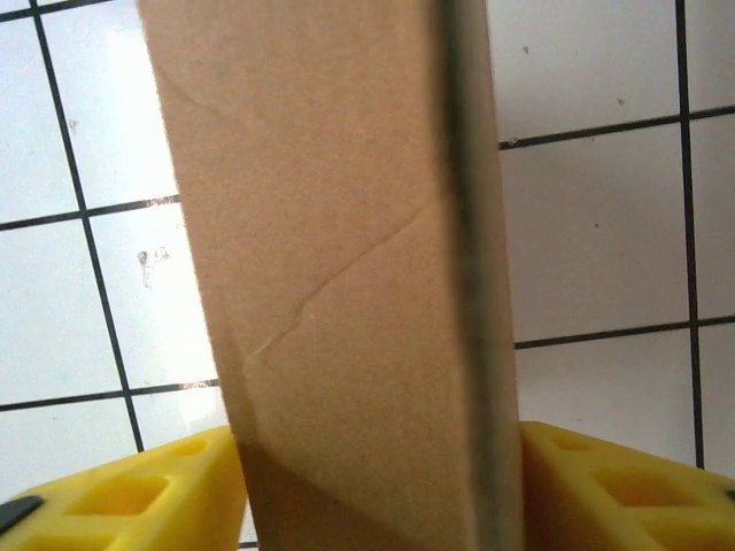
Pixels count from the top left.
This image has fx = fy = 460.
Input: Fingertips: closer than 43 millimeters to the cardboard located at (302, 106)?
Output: no
